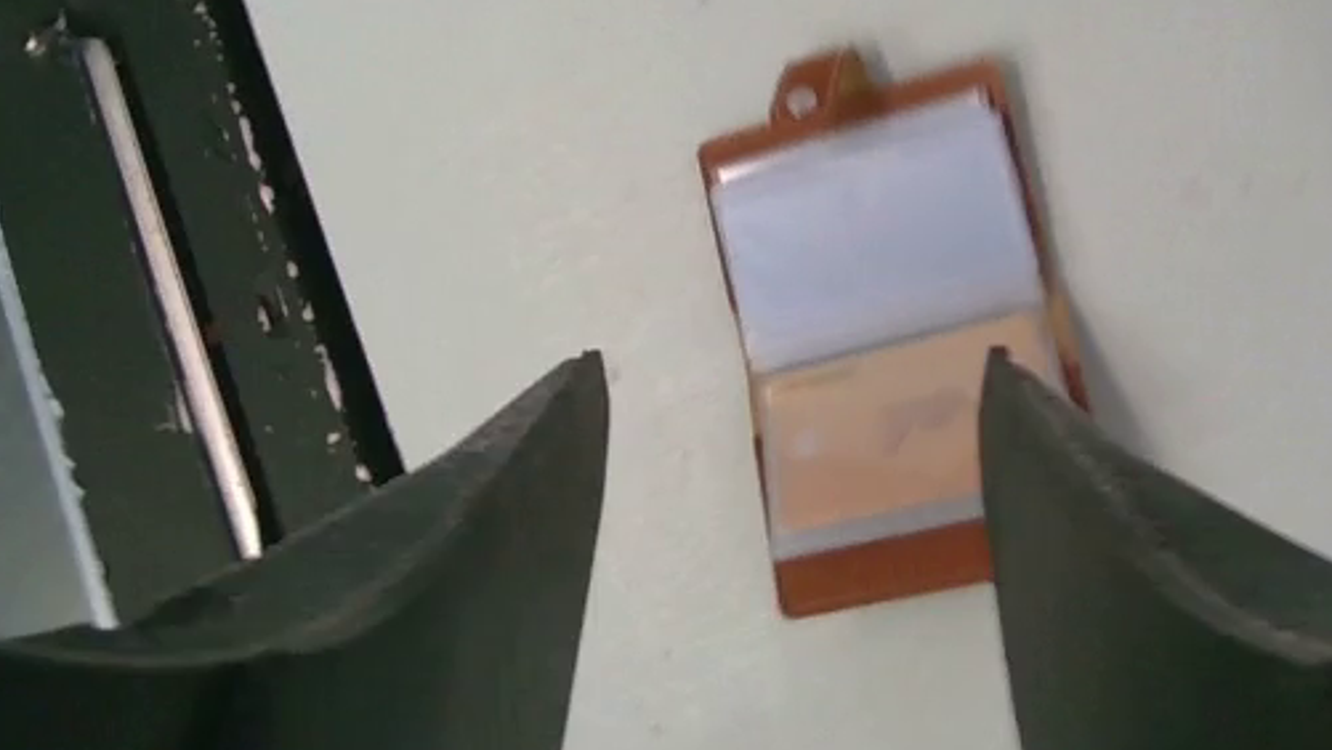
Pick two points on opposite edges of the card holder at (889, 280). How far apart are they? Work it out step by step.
True size ≈ 16.7 cm
Edges: (850, 52), (947, 586)
Size in the image = √((947 − 850)² + (586 − 52)²) = 543 px
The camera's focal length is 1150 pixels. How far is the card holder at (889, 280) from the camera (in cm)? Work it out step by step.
Depth = focal length × true size / size in the image = 1150 × 16.7 / 543 = 35.4 cm
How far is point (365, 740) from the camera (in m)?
0.07
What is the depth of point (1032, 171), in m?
0.36
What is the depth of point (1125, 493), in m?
0.10
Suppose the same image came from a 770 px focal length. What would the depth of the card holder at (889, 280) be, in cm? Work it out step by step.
Depth = focal length × true size / size in the image = 770 × 16.7 / 543 = 23.7 cm
